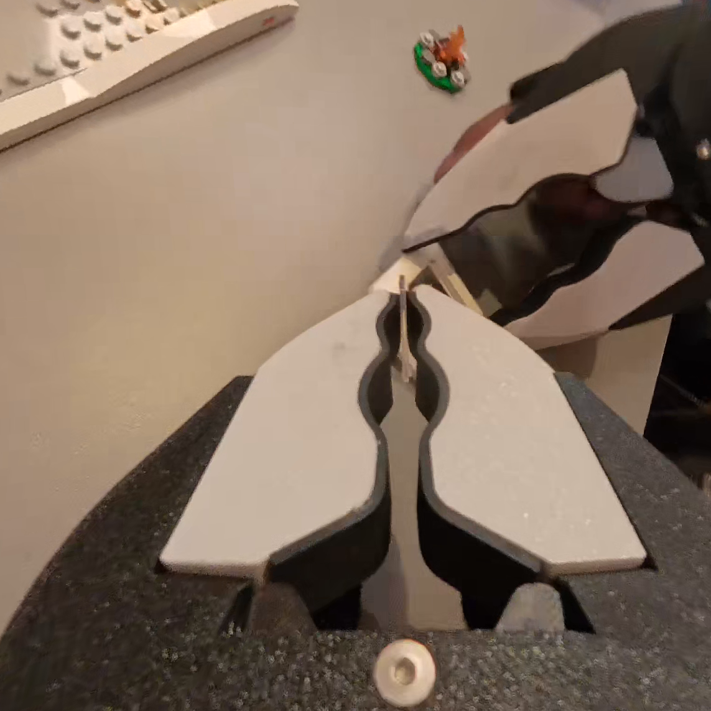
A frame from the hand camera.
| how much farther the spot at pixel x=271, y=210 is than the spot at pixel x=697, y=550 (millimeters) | 116 |
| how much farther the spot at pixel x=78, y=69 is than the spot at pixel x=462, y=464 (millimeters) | 79 |
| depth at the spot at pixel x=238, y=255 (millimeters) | 167 |
